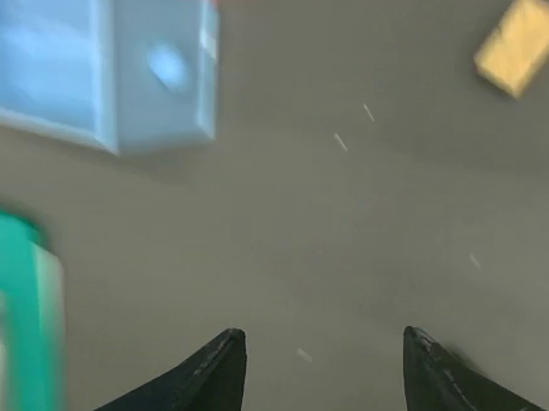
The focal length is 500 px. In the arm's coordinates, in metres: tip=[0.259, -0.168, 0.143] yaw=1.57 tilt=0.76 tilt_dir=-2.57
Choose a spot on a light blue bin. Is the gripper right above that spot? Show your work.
Light blue bin: pixel (147, 72)
Going straight down, the gripper lands at: (435, 258)
Gap right in the picture ≈ -0.129 m
Gap up in the picture ≈ 0.093 m
Picture right, in the arm's axes = (cos(yaw), sin(yaw)) = (cos(1.57), sin(1.57)) = (0.001, 1.000)
Picture up, in the arm's axes = (-sin(yaw), cos(yaw)) = (-1.000, 0.001)
Move = gap right * picture right + gap up * picture up = -0.129 * (0.001, 1.000) + 0.093 * (-1.000, 0.001) = (-0.093, -0.129) m
New position = tip + move = (0.259, -0.168) + (-0.093, -0.129) = (0.166, -0.297) m
Distance to move = sqrt((-0.093)^2 + (-0.129)^2) = 0.159 m
Lined up (within 0.02 m)? 0.159 >= 0.02, so no
